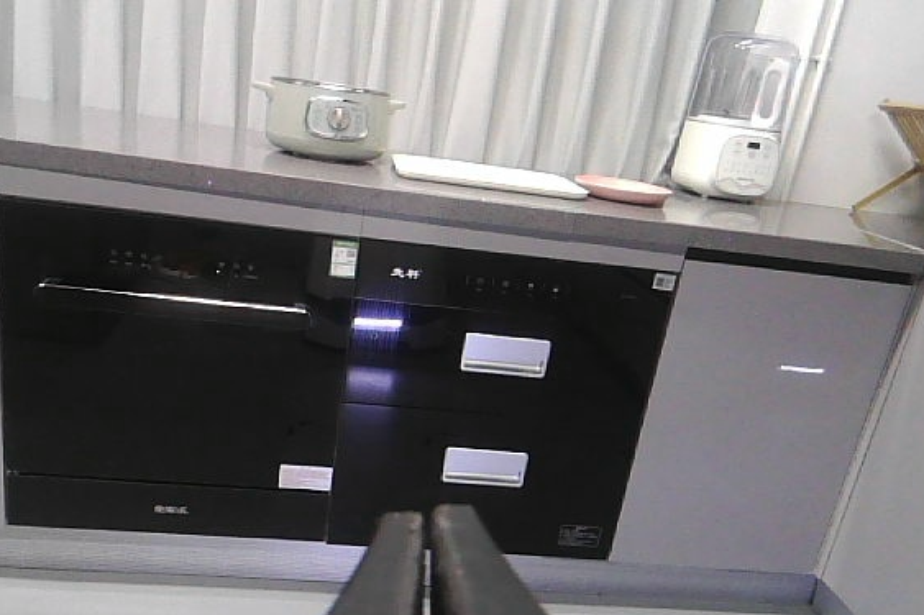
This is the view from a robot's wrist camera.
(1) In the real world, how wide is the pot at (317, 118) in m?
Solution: That'd be about 0.13 m.
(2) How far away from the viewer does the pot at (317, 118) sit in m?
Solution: Around 1.52 m.
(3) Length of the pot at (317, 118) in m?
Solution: I make the pot at (317, 118) about 0.23 m.
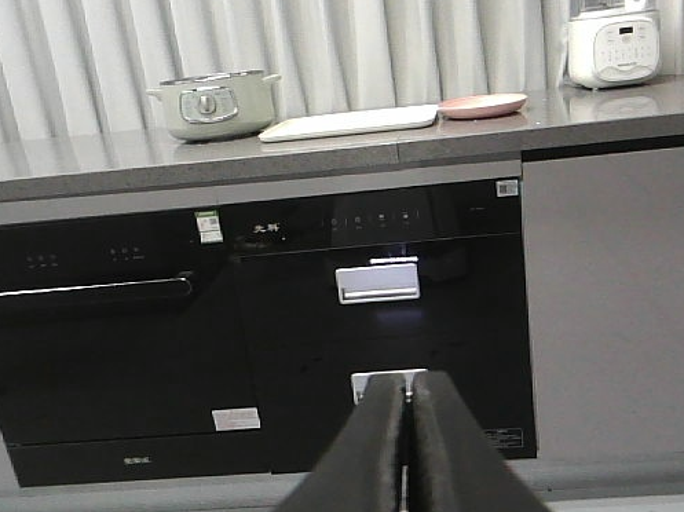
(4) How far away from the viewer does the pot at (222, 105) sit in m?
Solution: Around 1.49 m.
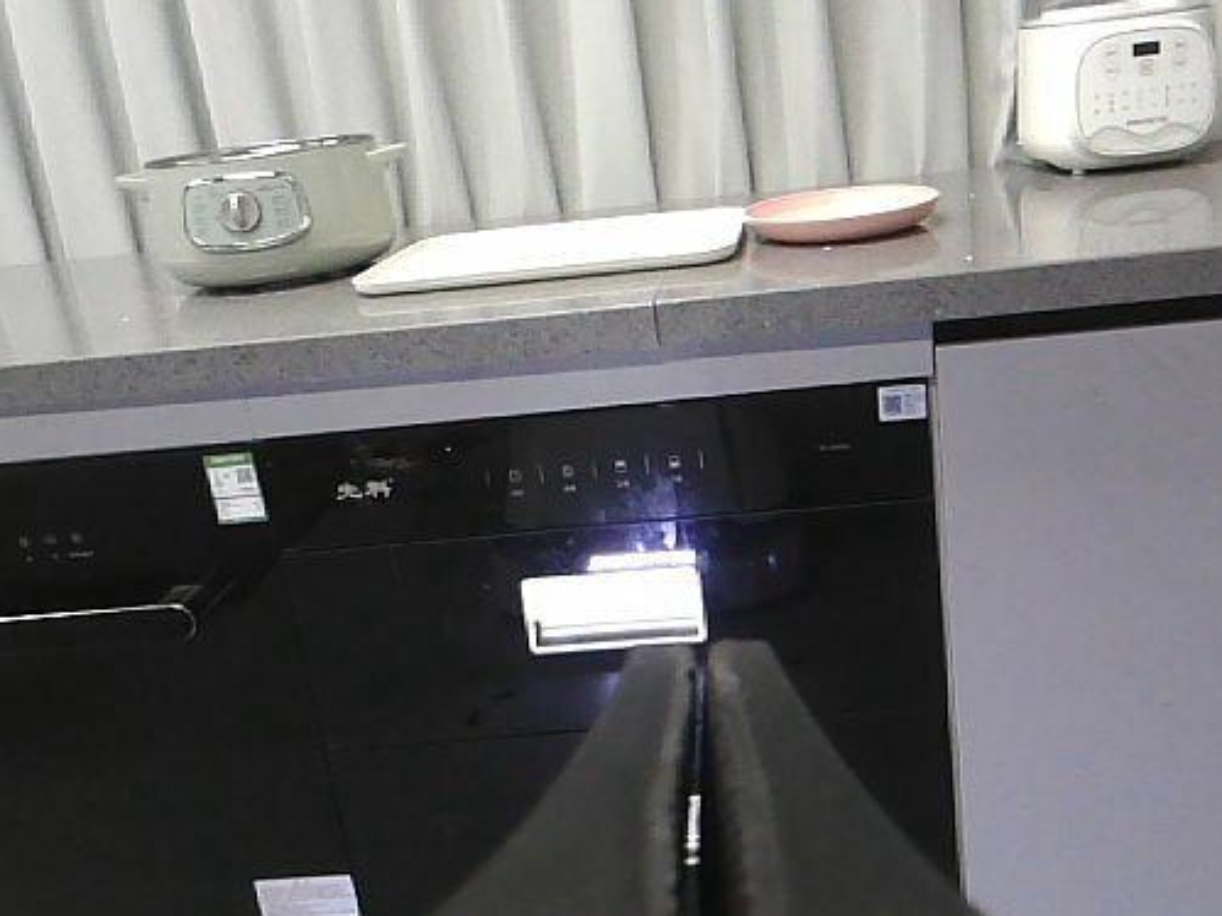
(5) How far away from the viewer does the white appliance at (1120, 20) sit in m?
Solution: Around 1.32 m.
